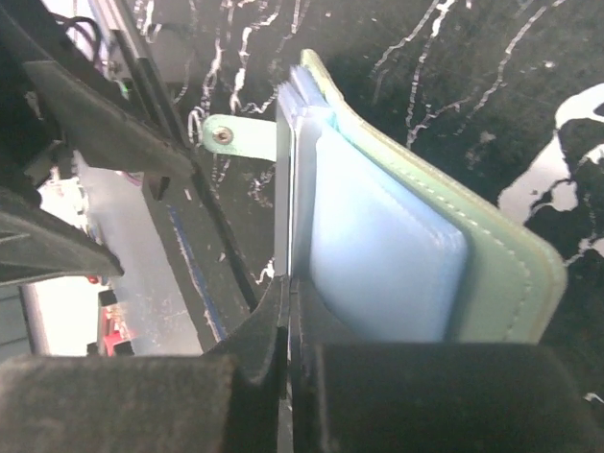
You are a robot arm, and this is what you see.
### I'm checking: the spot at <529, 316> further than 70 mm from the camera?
yes

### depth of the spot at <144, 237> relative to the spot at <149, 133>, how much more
316 mm

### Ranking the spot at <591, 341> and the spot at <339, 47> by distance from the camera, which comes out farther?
the spot at <339, 47>

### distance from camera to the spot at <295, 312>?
114 mm

